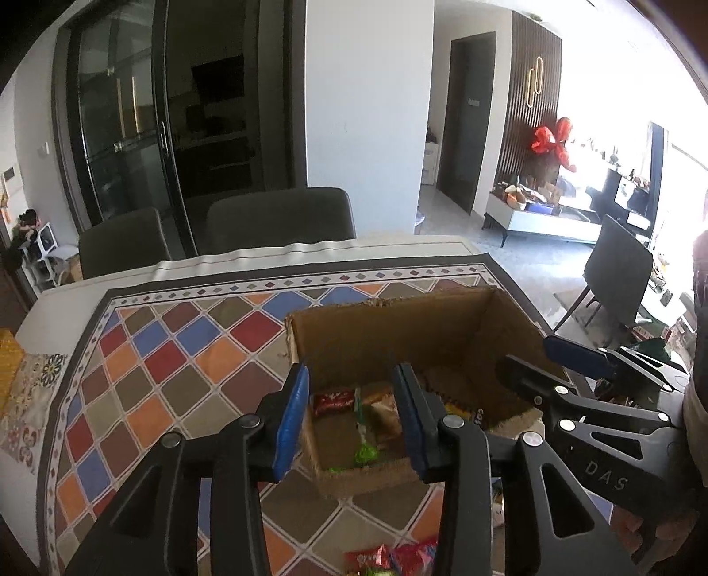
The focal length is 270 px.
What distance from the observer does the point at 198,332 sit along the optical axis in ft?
1.363

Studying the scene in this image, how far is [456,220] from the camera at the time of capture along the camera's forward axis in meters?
2.527

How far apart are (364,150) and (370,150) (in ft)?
0.095

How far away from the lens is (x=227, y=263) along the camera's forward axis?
0.571 meters

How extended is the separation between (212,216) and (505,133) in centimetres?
246.8

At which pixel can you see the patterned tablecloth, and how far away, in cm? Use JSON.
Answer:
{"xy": [177, 355], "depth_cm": 37.5}

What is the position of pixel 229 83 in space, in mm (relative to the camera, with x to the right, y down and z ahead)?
(-1425, -2566, 2194)

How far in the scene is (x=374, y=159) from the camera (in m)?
1.223

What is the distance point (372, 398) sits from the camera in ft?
0.951

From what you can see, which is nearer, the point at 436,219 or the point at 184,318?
the point at 184,318

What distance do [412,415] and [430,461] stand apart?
21 millimetres

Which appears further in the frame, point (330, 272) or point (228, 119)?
point (228, 119)

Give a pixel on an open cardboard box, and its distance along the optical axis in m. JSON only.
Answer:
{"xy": [390, 337], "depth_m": 0.287}

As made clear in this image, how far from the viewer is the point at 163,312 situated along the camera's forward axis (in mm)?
446

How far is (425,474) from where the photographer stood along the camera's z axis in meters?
0.065

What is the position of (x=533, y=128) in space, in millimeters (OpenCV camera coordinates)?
(1702, -1607, 1716)

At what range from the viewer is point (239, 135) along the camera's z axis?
8.197 ft

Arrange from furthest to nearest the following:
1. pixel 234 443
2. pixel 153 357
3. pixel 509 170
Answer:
pixel 509 170 > pixel 153 357 > pixel 234 443

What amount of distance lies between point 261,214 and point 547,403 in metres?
0.656
